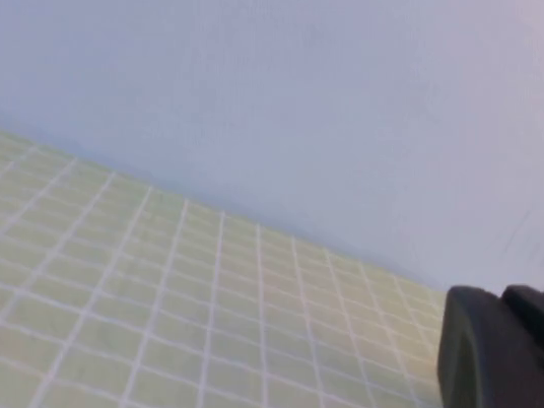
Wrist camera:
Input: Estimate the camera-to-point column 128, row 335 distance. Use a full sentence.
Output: Along the camera's viewing axis, point column 128, row 335 is 44.2 cm out.
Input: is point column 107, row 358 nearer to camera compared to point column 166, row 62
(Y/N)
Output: Y
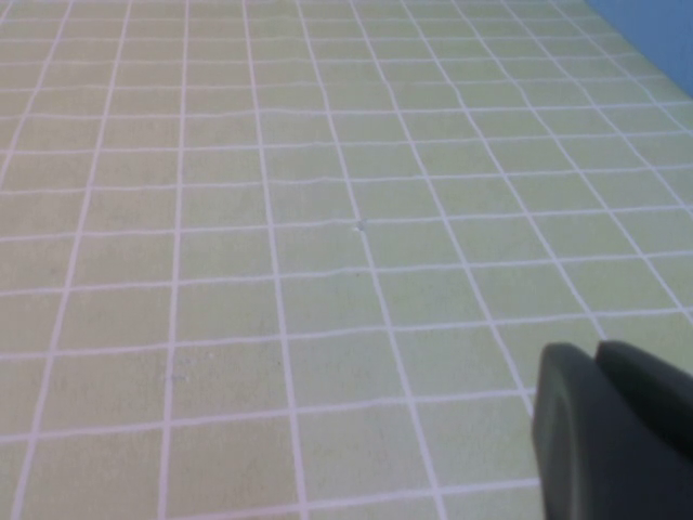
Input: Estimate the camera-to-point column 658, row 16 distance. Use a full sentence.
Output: Along the camera's viewing axis, point column 658, row 16 is 61.6 cm out.
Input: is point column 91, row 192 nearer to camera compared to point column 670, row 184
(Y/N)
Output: Y
